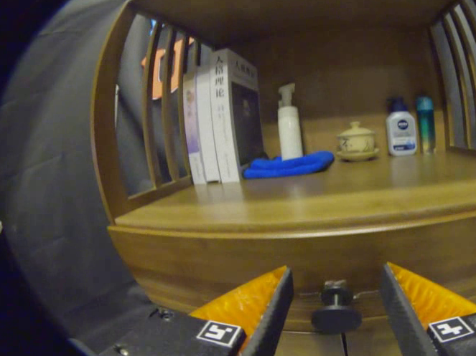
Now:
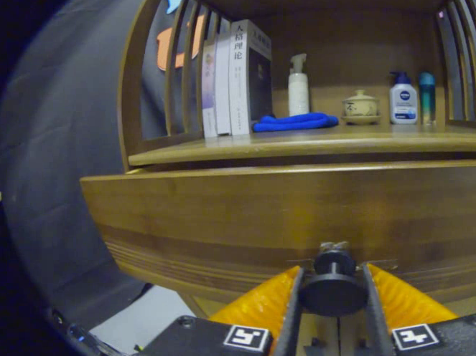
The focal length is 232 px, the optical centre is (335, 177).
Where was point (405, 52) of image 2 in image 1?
[400, 73]
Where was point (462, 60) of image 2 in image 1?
[463, 81]
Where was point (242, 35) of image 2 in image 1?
[222, 68]
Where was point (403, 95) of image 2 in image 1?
[401, 124]
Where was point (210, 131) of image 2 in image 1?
[198, 178]
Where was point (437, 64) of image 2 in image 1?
[435, 85]
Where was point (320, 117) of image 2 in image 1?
[314, 161]
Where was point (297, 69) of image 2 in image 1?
[286, 102]
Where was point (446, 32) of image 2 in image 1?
[443, 49]
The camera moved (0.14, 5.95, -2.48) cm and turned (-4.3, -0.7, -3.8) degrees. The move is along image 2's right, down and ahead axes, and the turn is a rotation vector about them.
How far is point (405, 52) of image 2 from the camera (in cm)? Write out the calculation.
Same point in image 1: (400, 73)
Lens distortion: too large to triangulate
Depth ≈ 47.4 cm
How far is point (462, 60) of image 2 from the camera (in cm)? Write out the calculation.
Same point in image 1: (463, 81)
Lens distortion: too large to triangulate
Depth ≈ 37.5 cm
